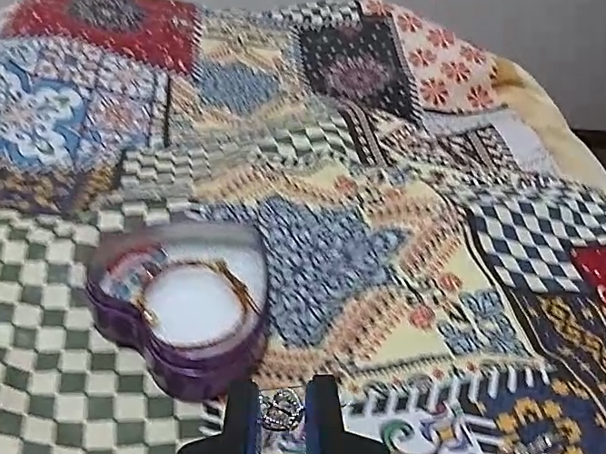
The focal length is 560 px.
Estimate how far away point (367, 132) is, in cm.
50.9
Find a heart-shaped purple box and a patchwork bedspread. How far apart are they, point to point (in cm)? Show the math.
Heart-shaped purple box: at (130, 261), depth ≈ 29.9 cm
Patchwork bedspread: at (473, 293), depth ≈ 29.9 cm
Gap in the image plane ≈ 19.1 cm
Depth gap = 29.9 - 29.9 = 0.0 cm
Distance = √(gap in the image plane² + depth gap²) = √(19.1² + 0.0²) = 19.1 cm
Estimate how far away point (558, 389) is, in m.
0.24
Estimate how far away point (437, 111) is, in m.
0.68
